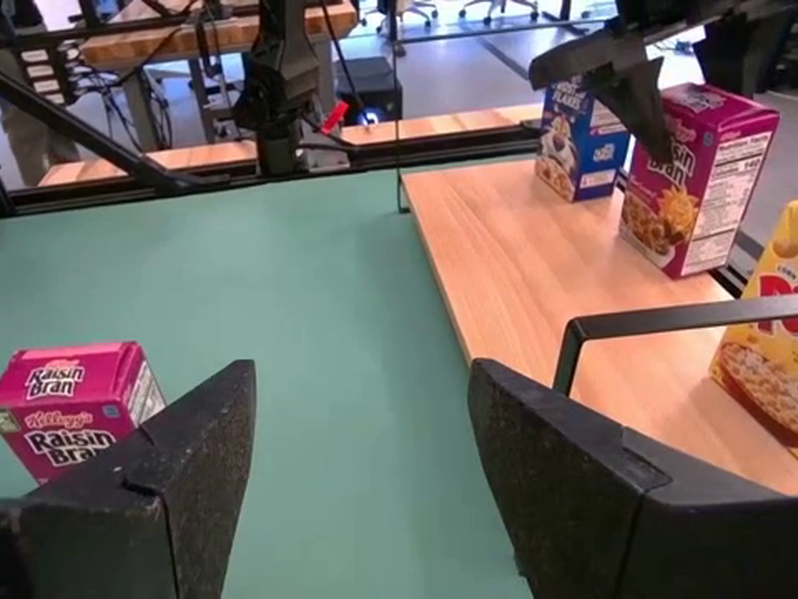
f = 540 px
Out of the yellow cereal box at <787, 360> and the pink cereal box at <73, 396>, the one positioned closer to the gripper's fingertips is the pink cereal box.
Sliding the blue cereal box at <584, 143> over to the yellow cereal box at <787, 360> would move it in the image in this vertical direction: down.
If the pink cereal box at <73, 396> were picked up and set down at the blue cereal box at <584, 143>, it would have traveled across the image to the right.
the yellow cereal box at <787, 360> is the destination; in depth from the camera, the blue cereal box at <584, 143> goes closer
